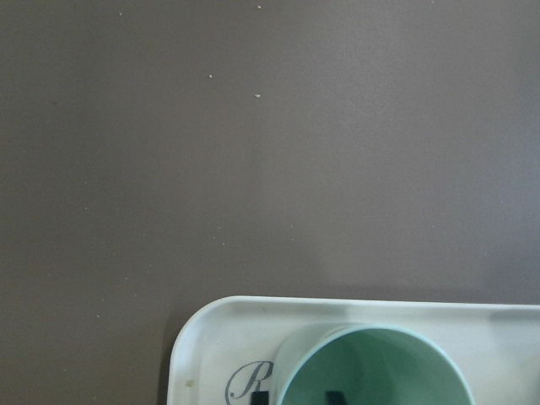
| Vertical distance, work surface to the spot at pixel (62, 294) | 0 cm |
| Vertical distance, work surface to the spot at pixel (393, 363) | 2 cm |
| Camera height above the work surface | 23 cm |
